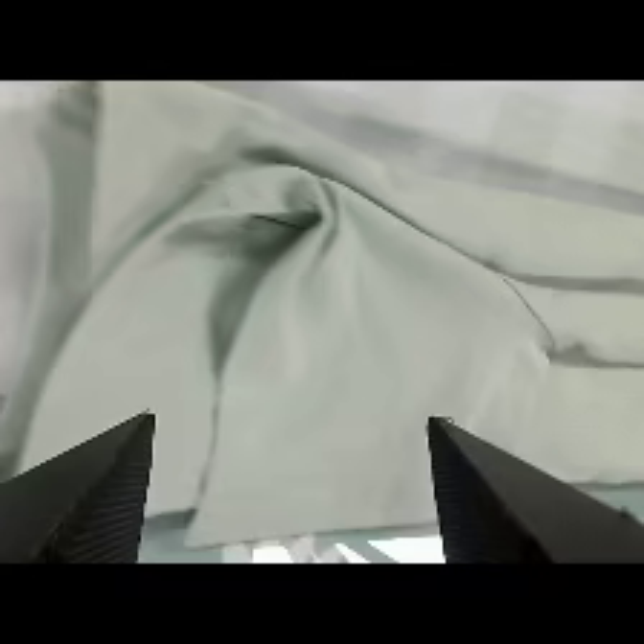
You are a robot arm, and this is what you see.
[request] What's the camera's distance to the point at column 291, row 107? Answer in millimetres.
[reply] 289
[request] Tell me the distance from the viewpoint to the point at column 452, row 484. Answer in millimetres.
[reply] 107
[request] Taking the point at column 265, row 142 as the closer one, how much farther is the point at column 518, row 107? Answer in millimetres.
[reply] 43
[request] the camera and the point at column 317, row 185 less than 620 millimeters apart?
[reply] yes
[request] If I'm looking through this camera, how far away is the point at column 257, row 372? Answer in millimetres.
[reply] 313
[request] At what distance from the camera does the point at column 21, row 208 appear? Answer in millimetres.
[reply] 261
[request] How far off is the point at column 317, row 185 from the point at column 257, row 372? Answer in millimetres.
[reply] 87
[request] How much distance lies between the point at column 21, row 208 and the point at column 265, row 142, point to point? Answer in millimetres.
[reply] 100
